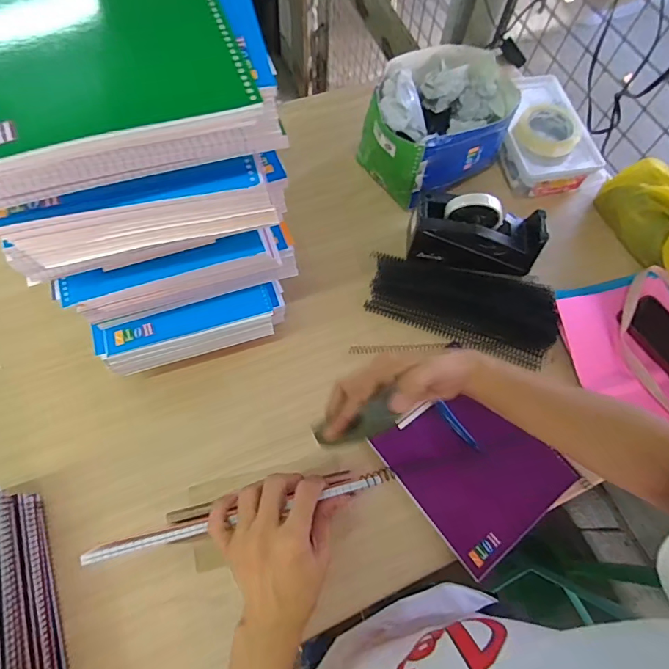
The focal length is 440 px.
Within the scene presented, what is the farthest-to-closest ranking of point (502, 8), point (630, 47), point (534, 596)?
1. point (534, 596)
2. point (502, 8)
3. point (630, 47)

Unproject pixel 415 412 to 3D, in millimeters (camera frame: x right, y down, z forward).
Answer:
(112, 108, 604)

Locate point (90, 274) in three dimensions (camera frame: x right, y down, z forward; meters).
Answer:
(-0.239, -0.059, 0.427)

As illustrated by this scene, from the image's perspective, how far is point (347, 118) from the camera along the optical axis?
0.794 meters

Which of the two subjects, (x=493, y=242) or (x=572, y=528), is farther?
(x=572, y=528)

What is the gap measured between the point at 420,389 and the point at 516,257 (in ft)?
1.447

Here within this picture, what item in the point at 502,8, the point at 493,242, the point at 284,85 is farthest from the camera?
the point at 284,85

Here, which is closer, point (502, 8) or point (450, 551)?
point (450, 551)

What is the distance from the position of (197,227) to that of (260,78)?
5.68 inches

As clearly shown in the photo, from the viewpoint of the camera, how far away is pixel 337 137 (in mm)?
821

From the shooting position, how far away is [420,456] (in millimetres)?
593

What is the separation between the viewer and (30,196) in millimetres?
309

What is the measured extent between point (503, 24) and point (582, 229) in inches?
20.54

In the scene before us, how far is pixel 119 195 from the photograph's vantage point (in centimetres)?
33.7

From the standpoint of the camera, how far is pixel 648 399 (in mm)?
658

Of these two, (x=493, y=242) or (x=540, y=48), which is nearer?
(x=493, y=242)

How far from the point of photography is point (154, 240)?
0.390 metres

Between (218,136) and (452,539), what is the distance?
530mm

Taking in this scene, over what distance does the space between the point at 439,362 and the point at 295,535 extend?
179 millimetres

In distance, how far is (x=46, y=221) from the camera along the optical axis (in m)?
0.331

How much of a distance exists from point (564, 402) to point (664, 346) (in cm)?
44.2

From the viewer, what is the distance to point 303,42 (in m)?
2.116

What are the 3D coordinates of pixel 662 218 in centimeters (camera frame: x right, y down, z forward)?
(53.2, -18.8, 70.5)
